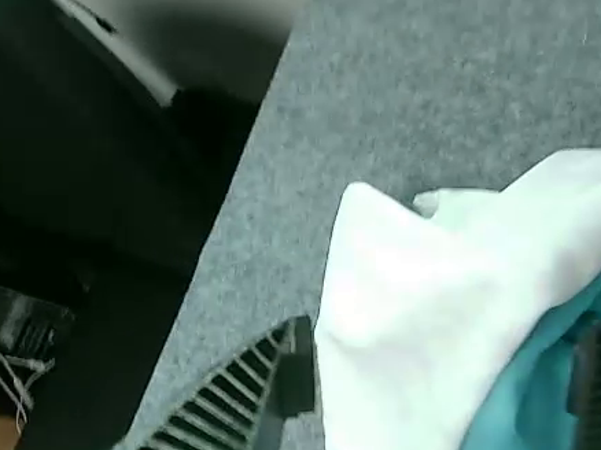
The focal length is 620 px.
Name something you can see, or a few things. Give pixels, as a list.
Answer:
- teal shirt (526, 445)
- white shirt (465, 295)

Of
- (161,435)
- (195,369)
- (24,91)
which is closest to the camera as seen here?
(161,435)

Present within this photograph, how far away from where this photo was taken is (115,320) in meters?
0.995

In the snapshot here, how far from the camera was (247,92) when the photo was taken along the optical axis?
3.092ft

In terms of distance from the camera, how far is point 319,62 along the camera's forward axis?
1.409ft

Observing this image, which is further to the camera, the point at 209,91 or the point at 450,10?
the point at 209,91

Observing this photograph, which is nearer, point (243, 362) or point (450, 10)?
point (243, 362)

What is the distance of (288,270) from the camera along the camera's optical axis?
388mm

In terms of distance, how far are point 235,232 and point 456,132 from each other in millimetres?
161

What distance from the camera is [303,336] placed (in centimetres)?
12.4

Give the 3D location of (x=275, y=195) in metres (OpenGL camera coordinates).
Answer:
(-0.017, 0.020, -0.413)

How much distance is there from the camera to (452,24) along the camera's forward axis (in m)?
0.381

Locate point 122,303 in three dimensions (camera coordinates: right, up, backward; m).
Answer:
(-0.277, -0.124, -0.998)

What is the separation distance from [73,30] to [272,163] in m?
0.273

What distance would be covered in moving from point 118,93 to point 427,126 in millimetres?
338

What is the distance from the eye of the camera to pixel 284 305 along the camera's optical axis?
1.251 ft

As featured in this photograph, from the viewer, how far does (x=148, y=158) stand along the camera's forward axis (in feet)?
2.028

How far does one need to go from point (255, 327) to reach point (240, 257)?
50 millimetres
